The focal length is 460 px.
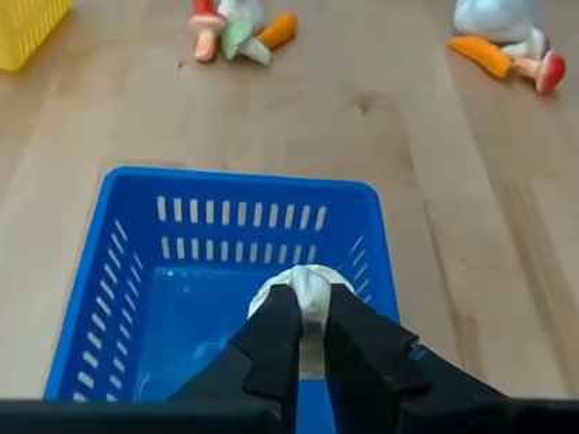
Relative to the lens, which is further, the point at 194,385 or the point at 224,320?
the point at 224,320

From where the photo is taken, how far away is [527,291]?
243 millimetres

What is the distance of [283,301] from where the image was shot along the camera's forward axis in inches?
3.72

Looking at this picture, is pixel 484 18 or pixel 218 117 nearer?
pixel 218 117

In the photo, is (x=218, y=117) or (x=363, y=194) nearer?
(x=363, y=194)

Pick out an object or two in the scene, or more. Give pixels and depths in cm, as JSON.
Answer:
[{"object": "mushroom", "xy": [305, 290], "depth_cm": 10.1}, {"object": "blue basket", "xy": [235, 294], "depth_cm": 21.7}]

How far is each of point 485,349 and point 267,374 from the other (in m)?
0.19

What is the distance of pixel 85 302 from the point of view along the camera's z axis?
0.15 metres

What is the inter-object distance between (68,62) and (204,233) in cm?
19.0

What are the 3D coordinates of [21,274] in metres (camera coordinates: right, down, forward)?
(-0.129, 0.028, 0.212)

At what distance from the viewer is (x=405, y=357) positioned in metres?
0.07

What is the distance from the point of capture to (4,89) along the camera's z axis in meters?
0.29

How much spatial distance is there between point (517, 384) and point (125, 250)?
187mm

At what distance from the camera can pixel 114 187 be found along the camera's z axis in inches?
7.09

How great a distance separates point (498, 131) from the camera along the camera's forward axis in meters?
0.32

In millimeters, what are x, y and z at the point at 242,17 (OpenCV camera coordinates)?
(-35, -144, 332)

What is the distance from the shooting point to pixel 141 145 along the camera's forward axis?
27.2cm

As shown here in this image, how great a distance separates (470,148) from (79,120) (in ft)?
0.82
